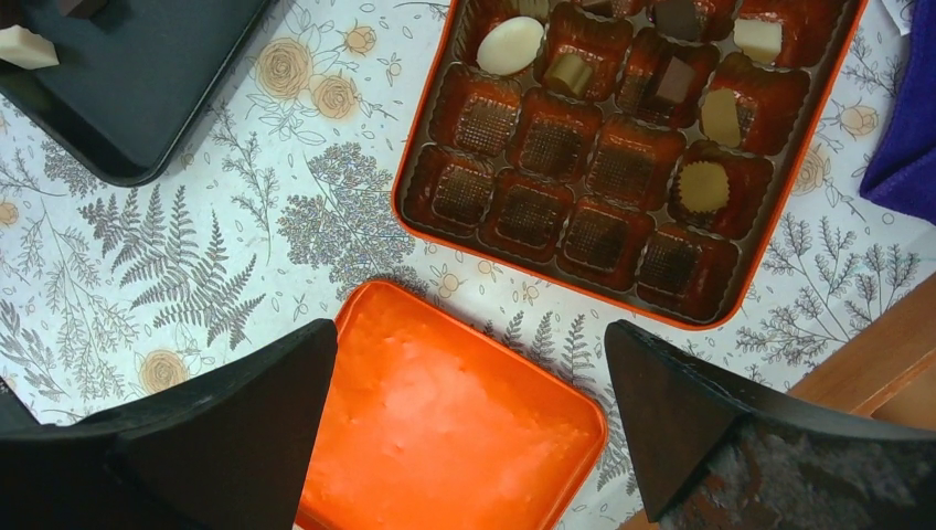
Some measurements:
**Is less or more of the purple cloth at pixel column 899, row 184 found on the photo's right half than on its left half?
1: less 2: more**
2: more

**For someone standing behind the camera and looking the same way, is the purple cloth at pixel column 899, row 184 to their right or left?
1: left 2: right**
2: right

